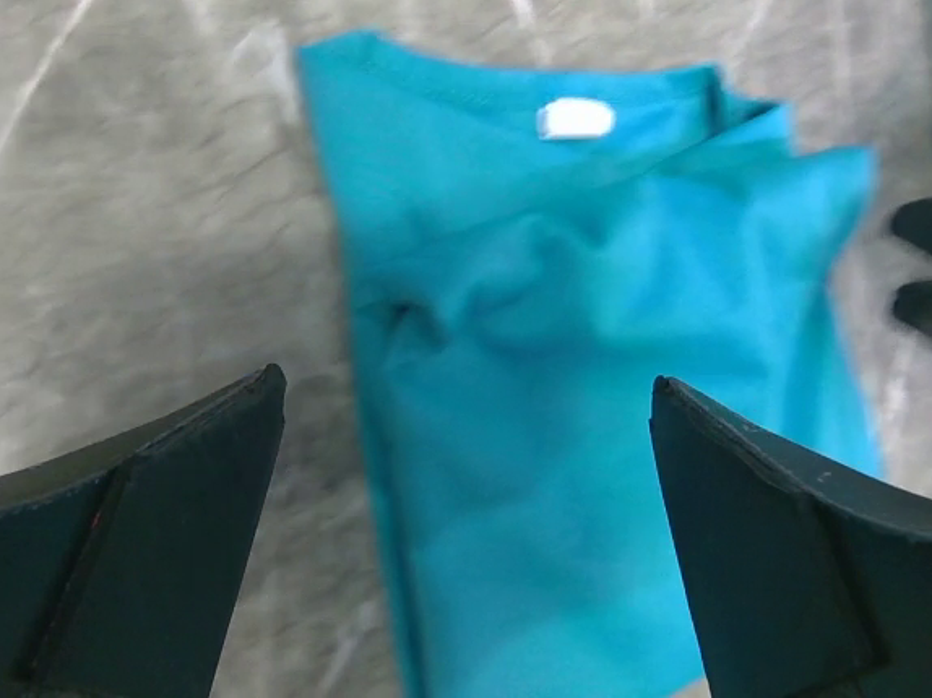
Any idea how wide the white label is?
1.5 cm.
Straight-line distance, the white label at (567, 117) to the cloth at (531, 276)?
8.5 cm.
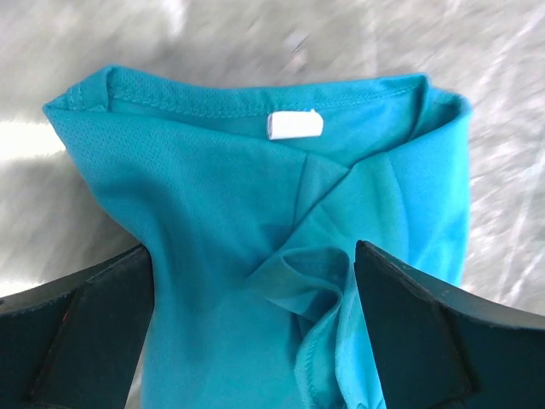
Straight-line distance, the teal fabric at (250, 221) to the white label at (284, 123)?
5.0 cm.
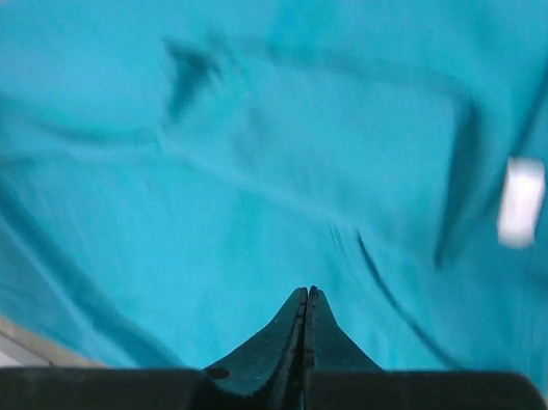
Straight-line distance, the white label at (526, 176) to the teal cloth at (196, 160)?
14.9 cm.
